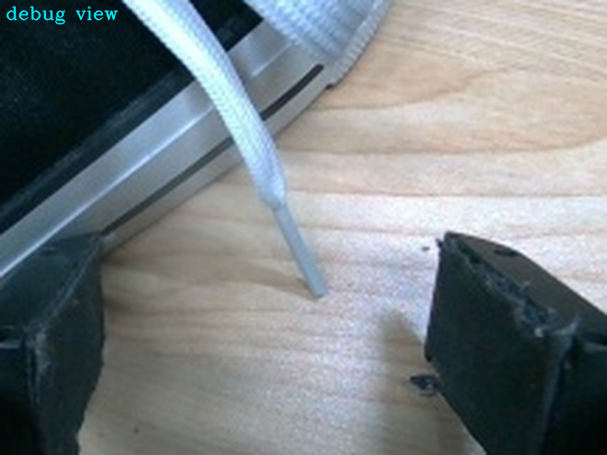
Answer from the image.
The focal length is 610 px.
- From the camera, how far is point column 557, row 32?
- 163 millimetres
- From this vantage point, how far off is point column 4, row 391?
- 61 millimetres
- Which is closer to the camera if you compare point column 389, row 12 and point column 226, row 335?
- point column 226, row 335
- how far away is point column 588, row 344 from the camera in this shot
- 68 millimetres
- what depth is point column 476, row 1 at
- 166 millimetres
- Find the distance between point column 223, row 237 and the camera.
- 121 millimetres
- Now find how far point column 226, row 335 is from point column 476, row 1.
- 111 millimetres
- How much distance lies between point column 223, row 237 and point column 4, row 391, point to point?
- 65 millimetres
